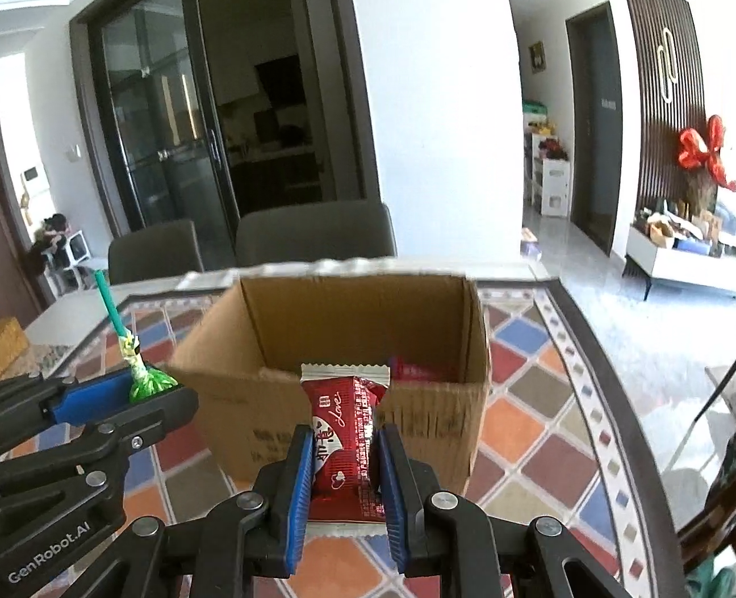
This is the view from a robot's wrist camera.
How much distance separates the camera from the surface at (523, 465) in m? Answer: ~0.287m
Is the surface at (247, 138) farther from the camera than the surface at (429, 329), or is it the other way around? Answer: The surface at (247, 138)
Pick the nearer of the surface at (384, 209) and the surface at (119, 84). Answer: The surface at (384, 209)
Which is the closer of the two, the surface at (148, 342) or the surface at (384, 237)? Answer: The surface at (148, 342)
